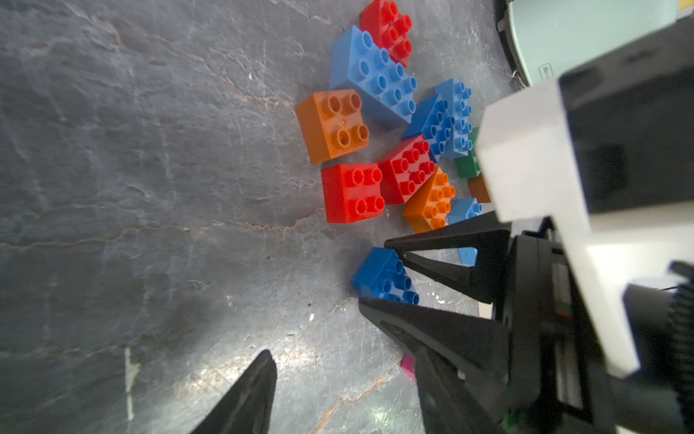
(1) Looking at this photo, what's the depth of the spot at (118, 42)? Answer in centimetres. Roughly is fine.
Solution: 9 centimetres
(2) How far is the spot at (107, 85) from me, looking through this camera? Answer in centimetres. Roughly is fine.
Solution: 9 centimetres
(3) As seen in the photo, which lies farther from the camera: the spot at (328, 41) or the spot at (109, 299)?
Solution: The spot at (328, 41)
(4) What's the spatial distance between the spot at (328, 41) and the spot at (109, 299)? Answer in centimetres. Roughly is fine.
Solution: 16 centimetres
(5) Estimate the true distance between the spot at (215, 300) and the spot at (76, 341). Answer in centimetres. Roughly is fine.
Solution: 4 centimetres
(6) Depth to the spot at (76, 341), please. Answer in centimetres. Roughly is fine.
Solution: 8 centimetres
